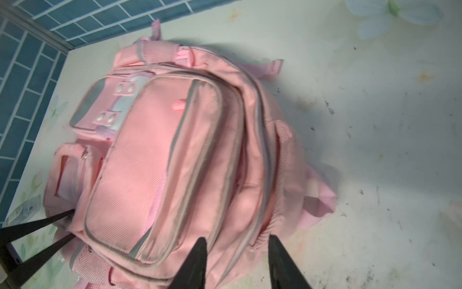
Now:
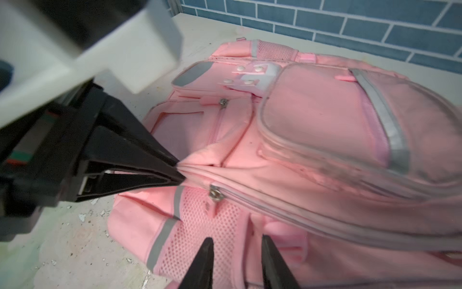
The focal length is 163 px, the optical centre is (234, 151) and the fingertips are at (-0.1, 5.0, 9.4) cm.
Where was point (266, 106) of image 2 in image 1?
[96, 192]
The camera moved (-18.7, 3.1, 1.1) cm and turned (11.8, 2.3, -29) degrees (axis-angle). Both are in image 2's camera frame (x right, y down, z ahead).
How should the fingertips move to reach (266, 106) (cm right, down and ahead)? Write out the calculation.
Match in image 1: (96, 192)
Lens distortion: small
Corrected for the turn = (96, 192) rotated by (-11.8, -2.3, 29) degrees = (69, 149)
Shift in x = 69 − 266 = -197 px
Pixels from centre = 69 − 234 = -165 px
Depth = (focal length × move right − pixels from centre × move ahead) / shift = (163 × (-18.7) − (-165) × 1.1) / (-197) = (-3048.1 − (-181.5)) / (-197) = -2866.6 / (-197) = 14.6 cm
Right of the camera ≈ 2.9 cm
Down from the camera ≈ -3.8 cm
From the fingertips = (right, down, depth) − fingertips = (2.9, -3.8, 14.6) − (-0.1, 5.0, 9.4) = (3.0, -8.8, 5.2) cm
Between the fingers? no
